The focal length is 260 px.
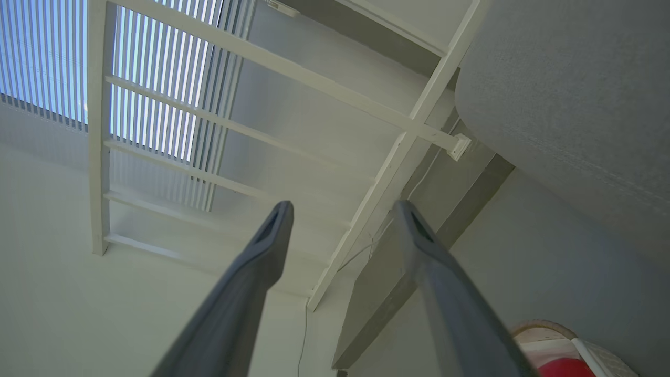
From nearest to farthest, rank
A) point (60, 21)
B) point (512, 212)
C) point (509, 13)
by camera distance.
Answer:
point (509, 13) < point (512, 212) < point (60, 21)

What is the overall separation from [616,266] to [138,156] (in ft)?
4.06

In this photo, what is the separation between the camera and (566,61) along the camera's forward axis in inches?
8.62

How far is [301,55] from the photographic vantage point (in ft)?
2.86

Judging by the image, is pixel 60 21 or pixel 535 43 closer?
pixel 535 43

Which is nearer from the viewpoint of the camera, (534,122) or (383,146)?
(534,122)

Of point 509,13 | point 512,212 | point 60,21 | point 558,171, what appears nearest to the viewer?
point 558,171

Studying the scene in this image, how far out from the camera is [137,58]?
2.468 ft

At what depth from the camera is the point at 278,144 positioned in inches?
29.69

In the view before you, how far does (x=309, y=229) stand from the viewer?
1.17 metres

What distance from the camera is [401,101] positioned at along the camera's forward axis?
94.3 centimetres

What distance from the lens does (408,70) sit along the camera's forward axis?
890 millimetres

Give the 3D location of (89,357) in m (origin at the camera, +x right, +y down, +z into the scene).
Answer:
(-0.848, 0.584, 0.834)

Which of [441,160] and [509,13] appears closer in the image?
[509,13]

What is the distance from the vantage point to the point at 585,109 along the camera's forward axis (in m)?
0.20

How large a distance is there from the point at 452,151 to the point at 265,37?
2.313ft

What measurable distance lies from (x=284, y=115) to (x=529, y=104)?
81.7cm

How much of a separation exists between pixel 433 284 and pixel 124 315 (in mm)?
1234

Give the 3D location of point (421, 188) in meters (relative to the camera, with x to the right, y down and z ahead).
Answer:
(0.305, 0.002, 0.903)

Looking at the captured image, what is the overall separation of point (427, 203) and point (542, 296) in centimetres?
40.1

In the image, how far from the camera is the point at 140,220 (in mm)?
1003

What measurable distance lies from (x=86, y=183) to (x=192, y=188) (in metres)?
0.45

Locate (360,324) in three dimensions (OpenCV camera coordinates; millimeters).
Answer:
(98, 519, 979)
